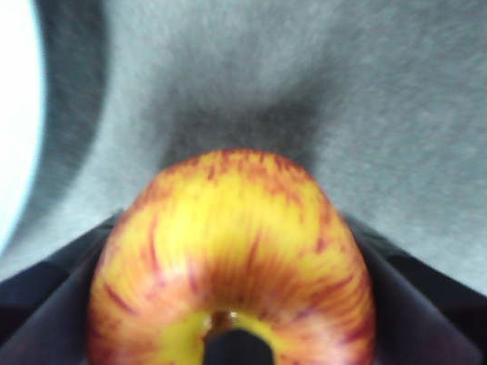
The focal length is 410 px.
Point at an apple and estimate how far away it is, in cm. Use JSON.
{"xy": [234, 241], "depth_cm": 7.8}
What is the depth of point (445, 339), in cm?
7.8
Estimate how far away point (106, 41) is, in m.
0.139
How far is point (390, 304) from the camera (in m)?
0.096
